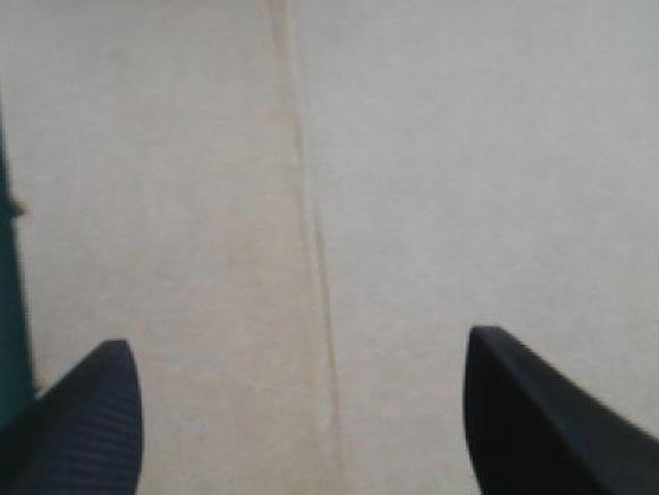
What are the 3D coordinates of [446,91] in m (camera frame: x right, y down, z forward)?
(0.048, -0.064, 0.280)

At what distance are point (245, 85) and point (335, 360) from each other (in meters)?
0.113

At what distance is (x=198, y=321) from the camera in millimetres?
258

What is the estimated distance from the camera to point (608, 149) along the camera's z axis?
0.301 m

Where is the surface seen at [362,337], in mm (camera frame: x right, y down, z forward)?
(13, 35, 276)

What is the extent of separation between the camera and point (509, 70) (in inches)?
11.28

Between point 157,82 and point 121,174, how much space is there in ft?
0.120

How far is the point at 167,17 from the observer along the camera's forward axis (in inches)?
9.74

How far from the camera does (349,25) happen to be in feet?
0.875

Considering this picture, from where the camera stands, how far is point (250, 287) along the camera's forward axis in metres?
0.263

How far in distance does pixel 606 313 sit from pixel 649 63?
11.0 centimetres

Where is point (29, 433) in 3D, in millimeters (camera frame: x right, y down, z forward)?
(-37, 23, 86)

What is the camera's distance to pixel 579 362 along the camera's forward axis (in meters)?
0.303

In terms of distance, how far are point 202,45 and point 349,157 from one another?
71mm

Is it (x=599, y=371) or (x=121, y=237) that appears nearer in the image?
(x=121, y=237)

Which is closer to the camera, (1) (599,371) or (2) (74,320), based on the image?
(2) (74,320)

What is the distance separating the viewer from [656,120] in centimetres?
30.7

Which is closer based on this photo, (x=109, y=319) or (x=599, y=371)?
(x=109, y=319)

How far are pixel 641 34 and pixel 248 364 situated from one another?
219 millimetres

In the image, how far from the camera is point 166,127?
0.250m
